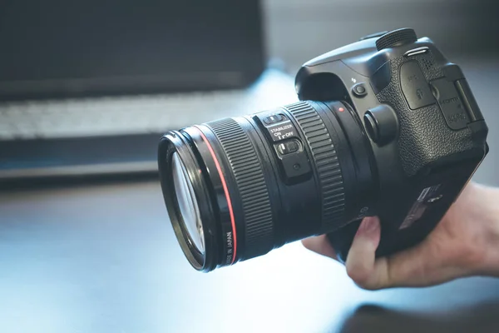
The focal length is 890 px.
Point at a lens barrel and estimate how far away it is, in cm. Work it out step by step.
Pixel: (268, 180)
Endpoints: (168, 206), (371, 151)
Size in pixels = sqrt((371 - 168)^2 + (206 - 151)^2) = 210 px
Physical size: about 12.5 cm
Distance from the camera = focal length * physical size / size in pixels = 890 * 12.5 / 210 = 53.0 cm
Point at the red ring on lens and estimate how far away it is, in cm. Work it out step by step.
Pixel: (225, 189)
Endpoints: (199, 127), (234, 260)
Size in pixels = sqrt((234 - 199)^2 + (260 - 127)^2) = 138 px
Physical size: about 7.9 cm
Distance from the camera = focal length * physical size / size in pixels = 890 * 7.9 / 138 = 50.9 cm
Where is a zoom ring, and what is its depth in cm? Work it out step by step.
Pixel: (248, 185)
Endpoints: (229, 118), (266, 251)
Size in pixels = sqrt((266 - 229)^2 + (251 - 118)^2) = 138 px
Physical size: about 8.1 cm
Distance from the camera = focal length * physical size / size in pixels = 890 * 8.1 / 138 = 52.2 cm
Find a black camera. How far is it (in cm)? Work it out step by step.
Pixel: (330, 156)
Endpoints: (170, 216), (475, 103)
Size in pixels = sqrt((475 - 170)^2 + (216 - 103)^2) = 325 px
Physical size: about 19.3 cm
Distance from the camera = focal length * physical size / size in pixels = 890 * 19.3 / 325 = 52.9 cm
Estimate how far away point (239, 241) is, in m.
0.516
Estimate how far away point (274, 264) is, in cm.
60.8
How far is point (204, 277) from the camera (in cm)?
59.4
